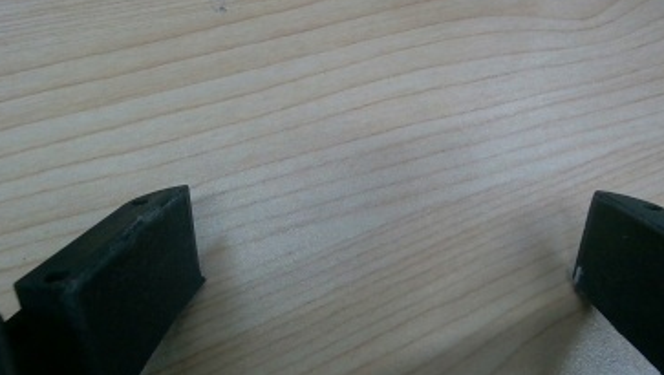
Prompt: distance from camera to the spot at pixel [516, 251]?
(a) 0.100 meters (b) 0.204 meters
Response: (a) 0.100 meters

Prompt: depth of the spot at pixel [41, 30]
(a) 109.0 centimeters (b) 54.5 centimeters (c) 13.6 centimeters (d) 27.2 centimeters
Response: (c) 13.6 centimeters

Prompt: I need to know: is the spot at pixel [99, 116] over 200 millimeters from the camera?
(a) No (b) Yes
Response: (a) No

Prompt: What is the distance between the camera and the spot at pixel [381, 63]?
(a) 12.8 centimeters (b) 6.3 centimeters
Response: (a) 12.8 centimeters

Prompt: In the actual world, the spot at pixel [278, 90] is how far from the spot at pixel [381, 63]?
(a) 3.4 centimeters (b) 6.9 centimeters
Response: (a) 3.4 centimeters

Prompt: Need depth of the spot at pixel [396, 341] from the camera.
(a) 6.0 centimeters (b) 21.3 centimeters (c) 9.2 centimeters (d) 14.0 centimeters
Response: (c) 9.2 centimeters

